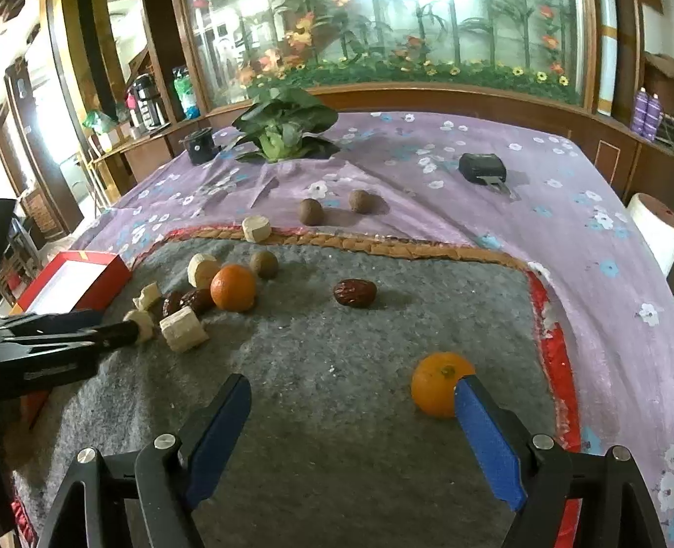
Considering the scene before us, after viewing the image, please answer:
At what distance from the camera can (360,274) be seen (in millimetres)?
226

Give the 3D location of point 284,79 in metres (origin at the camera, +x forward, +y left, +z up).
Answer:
(1.185, 0.248, 0.901)

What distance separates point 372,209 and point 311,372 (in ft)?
0.586

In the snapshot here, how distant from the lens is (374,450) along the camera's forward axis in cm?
13.3

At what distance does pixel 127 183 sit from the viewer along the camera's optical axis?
1.820m

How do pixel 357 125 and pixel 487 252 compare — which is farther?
pixel 357 125

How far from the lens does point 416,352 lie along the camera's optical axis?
0.562 feet

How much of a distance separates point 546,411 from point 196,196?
473 millimetres

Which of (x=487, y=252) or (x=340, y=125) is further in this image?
(x=340, y=125)

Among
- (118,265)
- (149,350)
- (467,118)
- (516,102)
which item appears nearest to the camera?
(149,350)

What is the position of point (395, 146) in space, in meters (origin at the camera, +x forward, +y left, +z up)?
(0.433, -0.087, 0.197)

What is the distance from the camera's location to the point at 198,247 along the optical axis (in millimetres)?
285

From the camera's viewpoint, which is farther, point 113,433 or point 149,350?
point 149,350

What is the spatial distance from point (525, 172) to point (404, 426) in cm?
36.5

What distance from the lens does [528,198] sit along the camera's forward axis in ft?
0.944

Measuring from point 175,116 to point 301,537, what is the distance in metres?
1.843

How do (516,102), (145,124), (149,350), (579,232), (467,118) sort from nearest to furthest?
(149,350)
(579,232)
(467,118)
(516,102)
(145,124)

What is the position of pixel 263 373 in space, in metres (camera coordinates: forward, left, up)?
(0.176, 0.046, -0.061)

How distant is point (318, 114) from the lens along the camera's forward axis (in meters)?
0.385

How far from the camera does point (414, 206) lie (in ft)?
0.896

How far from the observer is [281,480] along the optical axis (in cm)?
12.6

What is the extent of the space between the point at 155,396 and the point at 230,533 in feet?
0.350

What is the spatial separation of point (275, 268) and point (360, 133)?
0.379m
